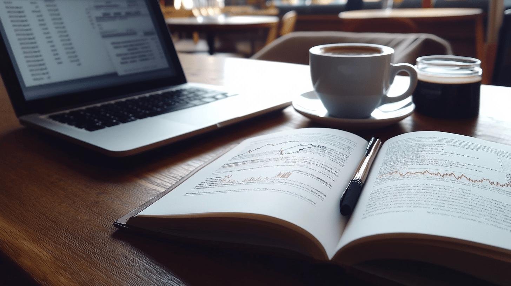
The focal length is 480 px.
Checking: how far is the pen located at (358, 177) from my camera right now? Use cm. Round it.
44 cm
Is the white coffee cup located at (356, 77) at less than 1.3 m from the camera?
yes
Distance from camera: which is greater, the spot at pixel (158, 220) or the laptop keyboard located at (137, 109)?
the laptop keyboard located at (137, 109)
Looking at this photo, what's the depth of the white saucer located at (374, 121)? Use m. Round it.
0.57 m
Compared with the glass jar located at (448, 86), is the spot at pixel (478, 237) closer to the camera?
yes
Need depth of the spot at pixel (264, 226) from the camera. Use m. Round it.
0.38 m
